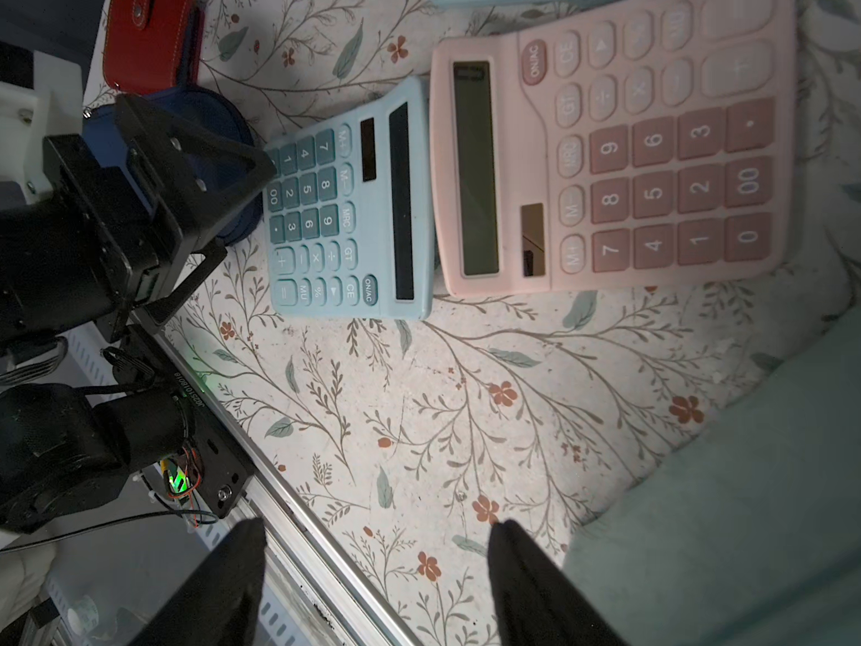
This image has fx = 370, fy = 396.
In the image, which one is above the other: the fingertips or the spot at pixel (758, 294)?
In the image, the spot at pixel (758, 294) is above the fingertips.
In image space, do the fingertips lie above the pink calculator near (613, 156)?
No.
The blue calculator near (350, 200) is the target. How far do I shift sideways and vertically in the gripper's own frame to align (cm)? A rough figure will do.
Move the gripper 2 cm left and 5 cm up.
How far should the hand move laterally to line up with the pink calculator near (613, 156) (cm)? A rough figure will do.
About 11 cm right.
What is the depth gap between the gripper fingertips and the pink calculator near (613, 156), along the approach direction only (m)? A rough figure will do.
0.12 m.
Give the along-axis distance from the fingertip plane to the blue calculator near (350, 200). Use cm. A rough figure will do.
18 cm forward.
